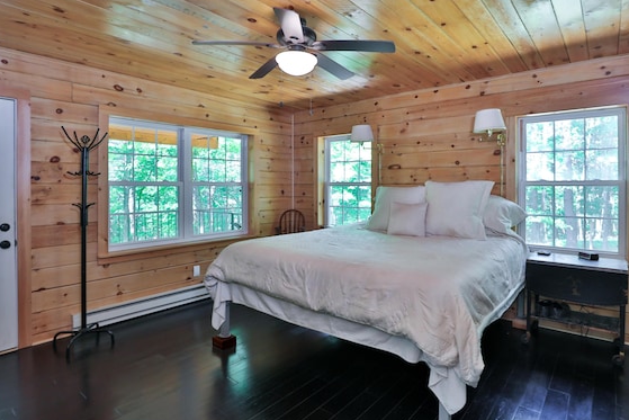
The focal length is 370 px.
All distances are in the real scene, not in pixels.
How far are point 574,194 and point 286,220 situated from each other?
3.38m

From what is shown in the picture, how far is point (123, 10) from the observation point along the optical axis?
227cm

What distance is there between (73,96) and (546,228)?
436 centimetres

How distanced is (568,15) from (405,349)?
89.0 inches

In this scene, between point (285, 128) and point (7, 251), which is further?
point (285, 128)

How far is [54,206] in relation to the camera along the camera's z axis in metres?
3.16

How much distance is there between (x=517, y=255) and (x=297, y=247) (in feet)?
5.54

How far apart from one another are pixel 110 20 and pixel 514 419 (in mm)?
3373

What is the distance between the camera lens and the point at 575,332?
305 cm

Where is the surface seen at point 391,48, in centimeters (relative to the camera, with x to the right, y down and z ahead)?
(46, -95, 216)

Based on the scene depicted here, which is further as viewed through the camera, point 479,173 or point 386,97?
point 386,97

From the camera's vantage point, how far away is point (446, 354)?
1.65m

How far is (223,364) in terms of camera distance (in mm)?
2635

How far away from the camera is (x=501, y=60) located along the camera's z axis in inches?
120

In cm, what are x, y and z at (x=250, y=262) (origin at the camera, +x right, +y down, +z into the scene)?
(-45, 38, 264)

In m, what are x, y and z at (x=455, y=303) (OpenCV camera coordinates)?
(0.66, 0.43, 1.68)

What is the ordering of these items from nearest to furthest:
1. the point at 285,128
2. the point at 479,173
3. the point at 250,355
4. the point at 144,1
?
the point at 144,1 → the point at 250,355 → the point at 479,173 → the point at 285,128

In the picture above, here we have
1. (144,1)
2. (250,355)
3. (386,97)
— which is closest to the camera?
(144,1)

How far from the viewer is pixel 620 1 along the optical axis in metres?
2.05

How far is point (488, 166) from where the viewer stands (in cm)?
350

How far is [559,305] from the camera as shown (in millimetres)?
2995

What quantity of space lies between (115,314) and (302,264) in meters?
2.21

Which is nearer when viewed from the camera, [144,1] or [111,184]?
[144,1]
